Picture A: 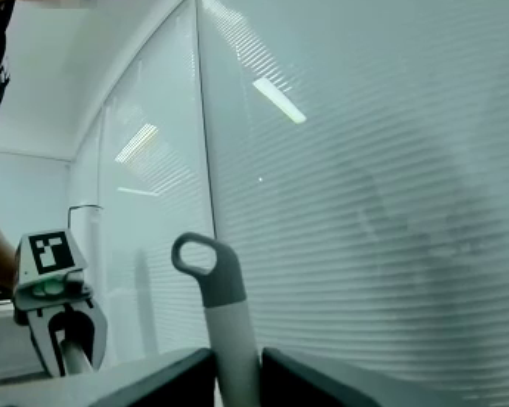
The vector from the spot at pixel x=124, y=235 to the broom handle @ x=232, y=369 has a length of 115.5cm.
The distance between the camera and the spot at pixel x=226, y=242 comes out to 61.7cm.
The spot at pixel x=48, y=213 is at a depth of 181.5cm.
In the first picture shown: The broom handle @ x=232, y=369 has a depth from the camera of 8.2cm.
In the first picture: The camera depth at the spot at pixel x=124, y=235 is 103.2cm.
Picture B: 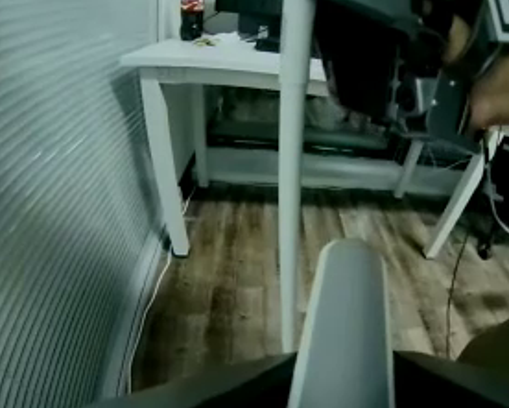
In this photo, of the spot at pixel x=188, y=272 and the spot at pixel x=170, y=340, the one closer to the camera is the spot at pixel x=170, y=340.
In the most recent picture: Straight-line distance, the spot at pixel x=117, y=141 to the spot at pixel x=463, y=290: 140.7cm.
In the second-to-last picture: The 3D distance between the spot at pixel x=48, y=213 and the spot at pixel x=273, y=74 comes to 252.9cm.
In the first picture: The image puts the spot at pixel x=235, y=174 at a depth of 63.0cm.
